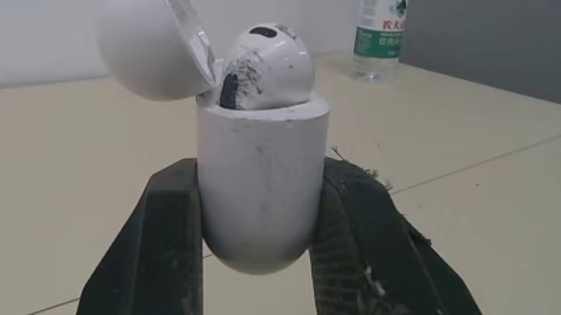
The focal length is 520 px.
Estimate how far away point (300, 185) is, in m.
0.078
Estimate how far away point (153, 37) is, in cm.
7.2
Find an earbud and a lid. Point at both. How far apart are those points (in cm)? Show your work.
Earbud: at (268, 66), depth ≈ 7.6 cm
Lid: at (154, 46), depth ≈ 7.3 cm
Offset across the image ≈ 1.7 cm
Depth offset = 7.6 - 7.3 = 0.3 cm
Total distance = √(offset across the image² + depth offset²) = √(1.7² + 0.3²) = 1.7 cm
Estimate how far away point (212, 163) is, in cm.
8.0
